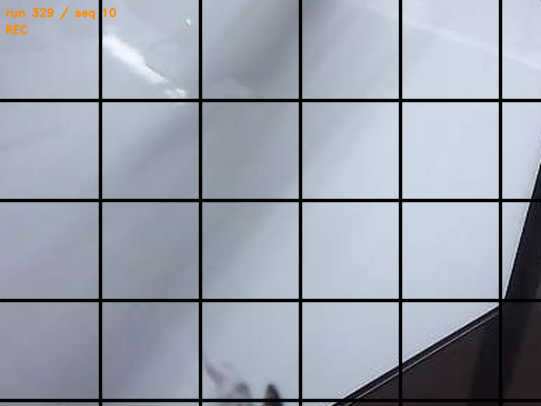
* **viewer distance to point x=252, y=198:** 40.5 centimetres
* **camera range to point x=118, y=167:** 33.6 centimetres
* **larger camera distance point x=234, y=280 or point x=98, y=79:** Point x=234, y=280
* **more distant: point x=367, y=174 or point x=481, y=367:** Point x=481, y=367
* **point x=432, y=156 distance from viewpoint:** 49.7 centimetres
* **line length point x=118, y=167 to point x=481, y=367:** 63.5 centimetres
